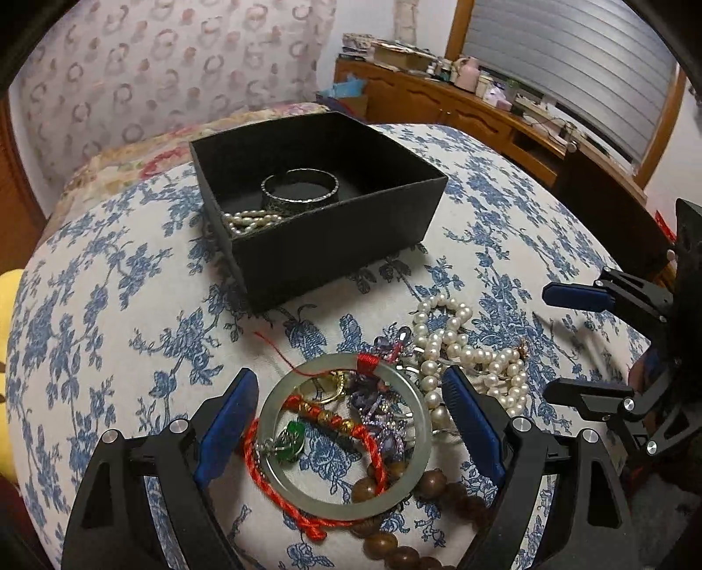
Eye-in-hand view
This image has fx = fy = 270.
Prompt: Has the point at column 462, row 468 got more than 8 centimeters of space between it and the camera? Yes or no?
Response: Yes

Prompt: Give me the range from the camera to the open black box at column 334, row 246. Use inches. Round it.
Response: I'd estimate 5 inches.

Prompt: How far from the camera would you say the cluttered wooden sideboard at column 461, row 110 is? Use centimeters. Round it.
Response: That's 106 centimeters.

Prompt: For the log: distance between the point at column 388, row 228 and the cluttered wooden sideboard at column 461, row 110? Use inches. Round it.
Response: Roughly 56 inches.

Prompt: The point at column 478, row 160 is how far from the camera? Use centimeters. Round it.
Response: Somewhere near 32 centimeters.

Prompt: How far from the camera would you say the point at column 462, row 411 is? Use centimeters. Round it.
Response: Around 9 centimeters.

